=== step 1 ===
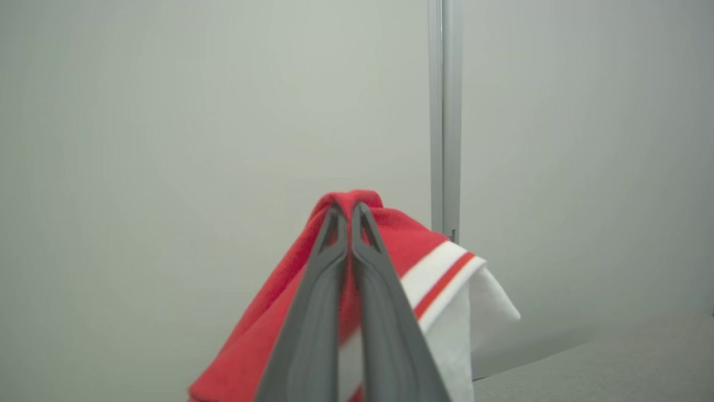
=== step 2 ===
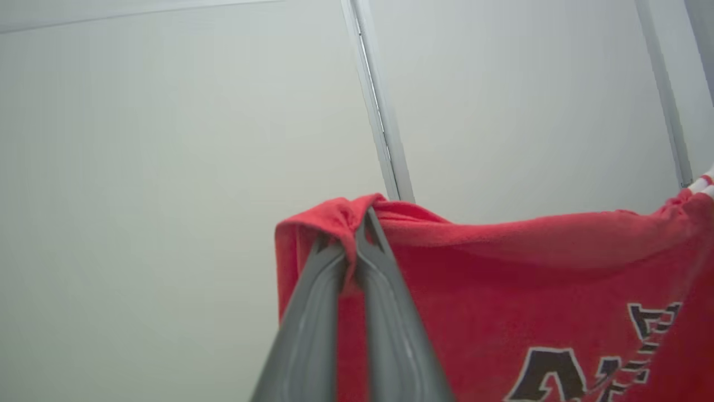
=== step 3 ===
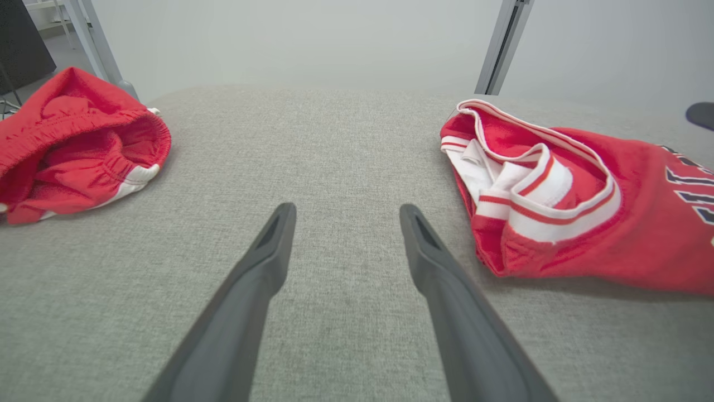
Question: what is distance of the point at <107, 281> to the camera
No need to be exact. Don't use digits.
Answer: Sixteen centimetres.

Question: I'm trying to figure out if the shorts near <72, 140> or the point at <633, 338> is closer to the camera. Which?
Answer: The point at <633, 338>.

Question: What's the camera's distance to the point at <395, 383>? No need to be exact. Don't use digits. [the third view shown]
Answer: Thirteen centimetres.

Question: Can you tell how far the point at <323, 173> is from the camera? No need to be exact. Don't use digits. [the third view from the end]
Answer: Fifty-four centimetres.

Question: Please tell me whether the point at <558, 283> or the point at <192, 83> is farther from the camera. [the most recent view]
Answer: The point at <192, 83>.

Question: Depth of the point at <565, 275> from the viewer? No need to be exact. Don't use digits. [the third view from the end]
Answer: Seventy centimetres.

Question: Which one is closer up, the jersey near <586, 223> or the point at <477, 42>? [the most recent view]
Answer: The jersey near <586, 223>.

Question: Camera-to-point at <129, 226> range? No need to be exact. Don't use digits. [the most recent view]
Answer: Nineteen centimetres.

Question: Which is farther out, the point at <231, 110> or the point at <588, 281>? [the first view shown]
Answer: The point at <588, 281>.

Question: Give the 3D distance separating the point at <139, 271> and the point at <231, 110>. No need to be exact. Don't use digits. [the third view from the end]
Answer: Thirty-five centimetres.

